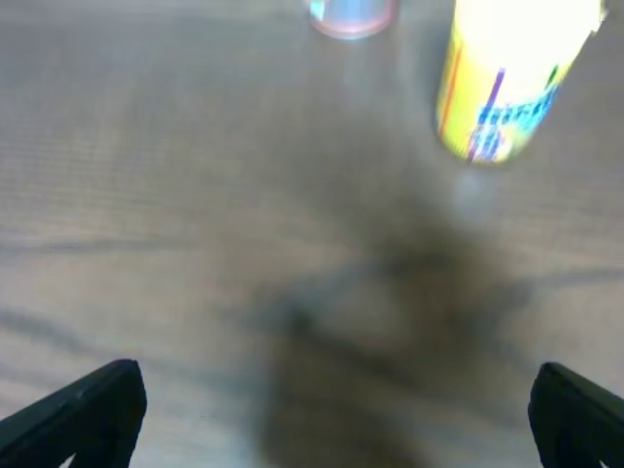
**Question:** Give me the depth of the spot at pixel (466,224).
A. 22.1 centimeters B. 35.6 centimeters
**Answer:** A

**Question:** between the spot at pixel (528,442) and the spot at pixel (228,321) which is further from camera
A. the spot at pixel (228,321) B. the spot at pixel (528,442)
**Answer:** A

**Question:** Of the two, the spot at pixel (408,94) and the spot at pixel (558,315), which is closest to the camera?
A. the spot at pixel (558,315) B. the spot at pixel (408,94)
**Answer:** A

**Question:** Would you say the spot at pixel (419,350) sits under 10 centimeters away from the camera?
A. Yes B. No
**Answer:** B

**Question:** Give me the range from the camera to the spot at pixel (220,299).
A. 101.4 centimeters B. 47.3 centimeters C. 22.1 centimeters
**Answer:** C

